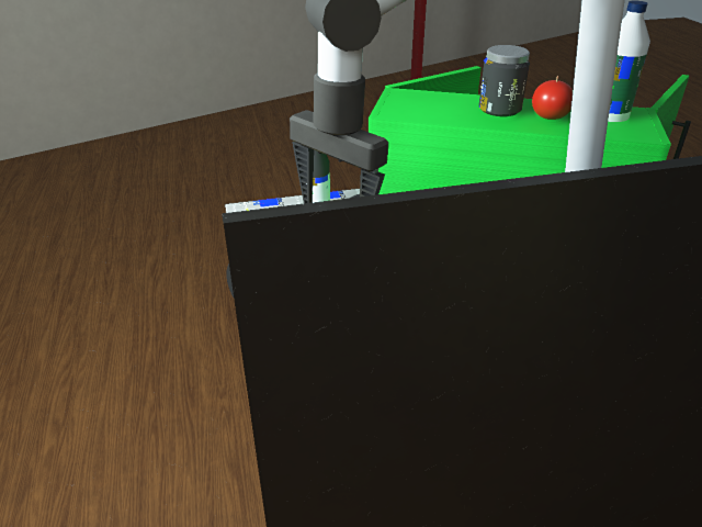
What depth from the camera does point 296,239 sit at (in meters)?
0.64

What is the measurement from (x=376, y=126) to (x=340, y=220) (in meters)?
0.52

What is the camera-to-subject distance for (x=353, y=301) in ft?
2.31

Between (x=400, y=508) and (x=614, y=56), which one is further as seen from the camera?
(x=400, y=508)

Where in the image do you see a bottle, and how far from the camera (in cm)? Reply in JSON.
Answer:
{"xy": [629, 62], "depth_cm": 103.3}

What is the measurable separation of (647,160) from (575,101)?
0.902 feet

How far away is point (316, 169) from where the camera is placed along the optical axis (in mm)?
1289

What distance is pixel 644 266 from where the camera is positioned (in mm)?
790

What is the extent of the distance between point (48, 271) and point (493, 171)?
2.20m

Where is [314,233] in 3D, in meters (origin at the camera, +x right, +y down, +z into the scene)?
(-0.039, -0.032, 0.639)

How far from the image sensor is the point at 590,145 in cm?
86.7

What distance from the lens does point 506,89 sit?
3.542 feet

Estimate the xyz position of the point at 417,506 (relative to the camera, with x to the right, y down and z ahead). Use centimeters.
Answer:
(10.7, 39.3, 98.1)

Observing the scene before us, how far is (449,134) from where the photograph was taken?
3.576ft

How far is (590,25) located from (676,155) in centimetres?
73.2

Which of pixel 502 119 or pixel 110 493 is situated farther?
pixel 110 493

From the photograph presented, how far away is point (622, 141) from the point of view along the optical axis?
102.6 centimetres

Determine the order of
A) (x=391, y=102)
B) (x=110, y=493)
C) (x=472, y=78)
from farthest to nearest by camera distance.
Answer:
(x=110, y=493)
(x=472, y=78)
(x=391, y=102)

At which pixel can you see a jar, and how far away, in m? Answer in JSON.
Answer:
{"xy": [504, 80], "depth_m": 1.072}
